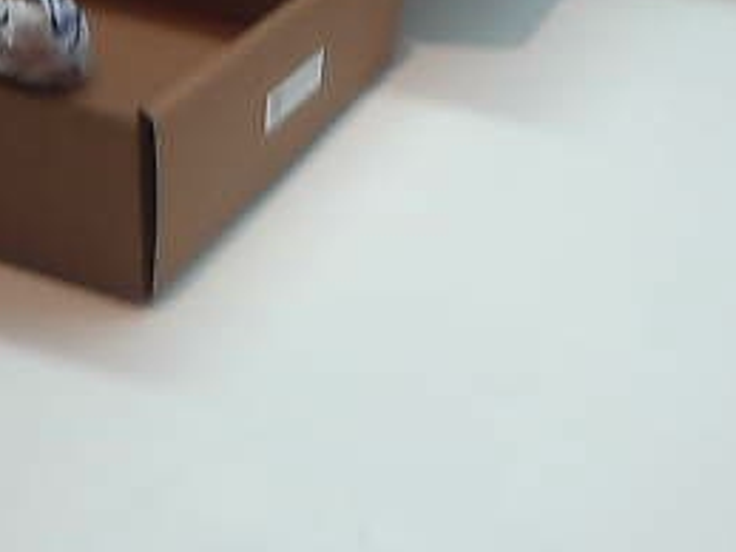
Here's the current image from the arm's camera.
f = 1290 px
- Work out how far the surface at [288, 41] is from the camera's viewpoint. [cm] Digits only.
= 41.2
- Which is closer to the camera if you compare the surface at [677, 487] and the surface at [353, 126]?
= surface at [677, 487]
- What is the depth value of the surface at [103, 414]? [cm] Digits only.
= 34.6
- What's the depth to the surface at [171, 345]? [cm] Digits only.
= 36.8
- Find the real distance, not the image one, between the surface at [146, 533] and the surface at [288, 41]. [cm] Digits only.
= 16.9
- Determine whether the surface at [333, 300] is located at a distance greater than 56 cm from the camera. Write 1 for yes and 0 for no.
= 0
